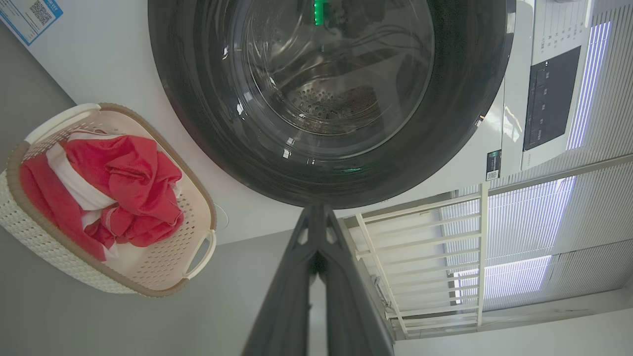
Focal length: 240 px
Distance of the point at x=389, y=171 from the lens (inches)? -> Seen from the camera, the point at x=389, y=171 lies at a depth of 17.6 inches.
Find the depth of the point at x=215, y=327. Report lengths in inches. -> From the viewpoint of this photo, the point at x=215, y=327 is 26.4 inches away.
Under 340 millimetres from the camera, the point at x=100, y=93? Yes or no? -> No
